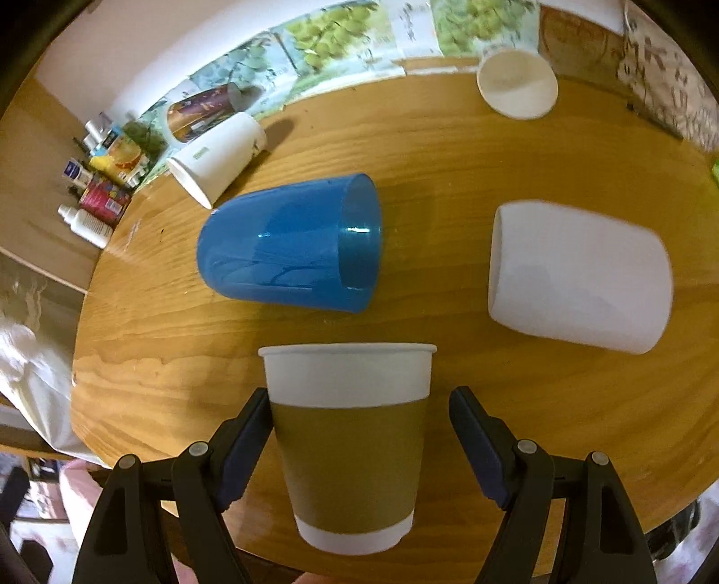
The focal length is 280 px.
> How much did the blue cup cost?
I can't tell the blue cup's price from a photo.
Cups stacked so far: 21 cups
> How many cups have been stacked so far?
So far, 21 cups have been stacked.
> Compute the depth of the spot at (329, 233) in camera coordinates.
11.0 centimetres
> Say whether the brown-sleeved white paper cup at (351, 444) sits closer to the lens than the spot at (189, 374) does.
yes
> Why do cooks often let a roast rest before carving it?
Resting helps the meat hold on to more of its juices when it's cut.
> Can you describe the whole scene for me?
A wooden tabletop holds a number of cups, some upright and some lying on their sides, including a blue one and several white ones. Small bottles stand at the left edge, and a strip with pictures of green grapes runs along the back. Two black gripper fingers reach in from the bottom around a white and brown paper cup.
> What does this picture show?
It shows several cups on a wooden table, with a white and brown paper cup standing between two black gripper fingers.
